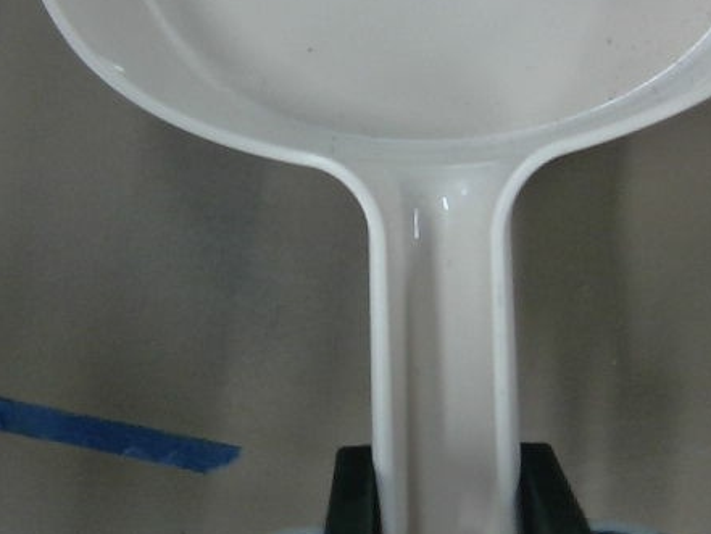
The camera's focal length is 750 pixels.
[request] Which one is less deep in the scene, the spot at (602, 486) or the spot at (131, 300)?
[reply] spot at (602, 486)
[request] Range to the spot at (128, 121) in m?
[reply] 0.258
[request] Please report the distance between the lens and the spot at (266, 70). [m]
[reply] 0.224
